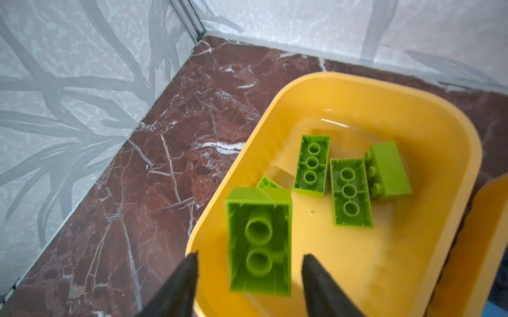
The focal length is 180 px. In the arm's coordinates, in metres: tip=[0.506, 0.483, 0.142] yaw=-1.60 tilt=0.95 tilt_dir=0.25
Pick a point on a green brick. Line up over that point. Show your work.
Green brick: at (348, 175)
Spot straight below the gripper: (284, 254)
Error right in the picture ≈ 0.075 m
Error up in the picture ≈ 0.070 m
Picture right, in the arm's axes = (cos(yaw), sin(yaw)) = (cos(-1.60), sin(-1.60)) = (-0.029, -1.000)
Picture up, in the arm's axes = (-sin(yaw), cos(yaw)) = (1.000, -0.029)
Move = error right × picture right + error up × picture up = 0.075 × (-0.029, -1.000) + 0.070 × (1.000, -0.029) = (0.068, -0.077) m
New position = tip + move = (0.506, 0.483) + (0.068, -0.077) = (0.574, 0.406) m
Length of the move = √(0.068² + (-0.077)²) = 0.103 m
Lined up to begin with (within 0.02 m)? 0.103 ≥ 0.02, so no
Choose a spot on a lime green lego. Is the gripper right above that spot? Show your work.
Lime green lego: at (387, 177)
Spot straight below the gripper: (284, 254)
Error right in the picture ≈ 0.103 m
Error up in the picture ≈ 0.060 m
Picture right, in the arm's axes = (cos(yaw), sin(yaw)) = (cos(-1.60), sin(-1.60)) = (-0.029, -1.000)
Picture up, in the arm's axes = (-sin(yaw), cos(yaw)) = (1.000, -0.029)
Move = error right × picture right + error up × picture up = 0.103 × (-0.029, -1.000) + 0.060 × (1.000, -0.029) = (0.057, -0.105) m
New position = tip + move = (0.506, 0.483) + (0.057, -0.105) = (0.563, 0.378) m
Length of the move = √(0.057² + (-0.105)²) = 0.119 m
Lined up (within 0.02 m)? 0.119 ≥ 0.02, so no
